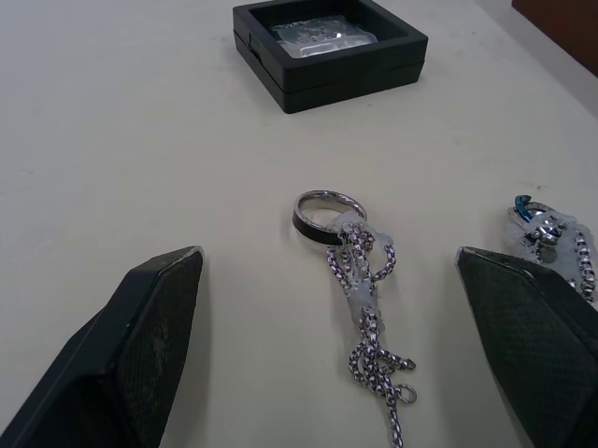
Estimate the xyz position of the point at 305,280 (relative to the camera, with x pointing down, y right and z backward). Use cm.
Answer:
(1.5, 0.1, -10.0)

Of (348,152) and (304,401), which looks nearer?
(304,401)

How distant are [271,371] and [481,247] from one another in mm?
69

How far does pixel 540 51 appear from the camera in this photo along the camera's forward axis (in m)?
0.191

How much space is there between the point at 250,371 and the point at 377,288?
0.128 feet

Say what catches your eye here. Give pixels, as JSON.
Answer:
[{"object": "ring chain", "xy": [354, 271]}]

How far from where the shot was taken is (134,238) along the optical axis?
4.26 inches

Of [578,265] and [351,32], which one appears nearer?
[578,265]

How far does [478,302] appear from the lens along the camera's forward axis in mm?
90

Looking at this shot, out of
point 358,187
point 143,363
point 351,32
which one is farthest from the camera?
point 351,32

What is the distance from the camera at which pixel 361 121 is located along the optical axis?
0.150 metres

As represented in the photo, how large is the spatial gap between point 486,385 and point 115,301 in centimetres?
8.0

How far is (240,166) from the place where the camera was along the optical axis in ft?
0.427

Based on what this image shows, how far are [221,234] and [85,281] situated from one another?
0.126 feet

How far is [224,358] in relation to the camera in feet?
0.283

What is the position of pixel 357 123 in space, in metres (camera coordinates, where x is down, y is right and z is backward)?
(-0.040, 0.023, -0.149)

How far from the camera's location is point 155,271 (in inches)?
2.95

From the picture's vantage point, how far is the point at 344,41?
0.173 m
